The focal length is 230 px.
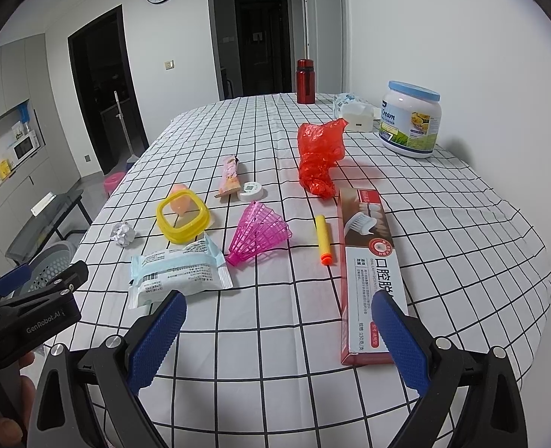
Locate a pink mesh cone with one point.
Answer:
(257, 237)

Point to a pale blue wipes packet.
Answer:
[176,270]

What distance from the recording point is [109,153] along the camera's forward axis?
2.39 metres

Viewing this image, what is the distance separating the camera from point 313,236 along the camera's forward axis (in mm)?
274

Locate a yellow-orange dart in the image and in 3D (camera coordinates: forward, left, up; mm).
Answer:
[324,240], at (254, -54, -18)

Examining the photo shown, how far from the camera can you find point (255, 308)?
20.6 cm

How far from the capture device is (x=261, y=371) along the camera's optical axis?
0.16 meters

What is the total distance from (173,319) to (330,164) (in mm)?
299

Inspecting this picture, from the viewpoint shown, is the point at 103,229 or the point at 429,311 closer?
the point at 429,311

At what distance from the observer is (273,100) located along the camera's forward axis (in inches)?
35.03

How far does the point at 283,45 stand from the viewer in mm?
2799

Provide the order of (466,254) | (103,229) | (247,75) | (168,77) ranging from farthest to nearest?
(247,75) > (168,77) > (103,229) > (466,254)

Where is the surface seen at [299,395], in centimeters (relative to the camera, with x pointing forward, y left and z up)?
(14.2, -1.8, -13.2)

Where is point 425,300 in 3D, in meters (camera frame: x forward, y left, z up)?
(0.193, -0.155, -0.077)

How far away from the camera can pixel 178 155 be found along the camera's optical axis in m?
0.51

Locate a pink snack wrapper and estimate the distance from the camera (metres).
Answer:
(228, 176), 0.352 metres

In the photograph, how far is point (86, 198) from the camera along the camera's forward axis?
1985mm

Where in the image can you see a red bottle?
(305, 81)

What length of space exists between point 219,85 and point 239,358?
244.9 centimetres

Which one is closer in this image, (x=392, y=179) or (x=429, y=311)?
(x=429, y=311)

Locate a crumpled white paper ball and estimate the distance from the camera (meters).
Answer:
(123, 234), 0.269 meters

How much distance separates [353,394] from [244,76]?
3849 mm

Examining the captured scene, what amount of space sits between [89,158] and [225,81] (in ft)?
7.17
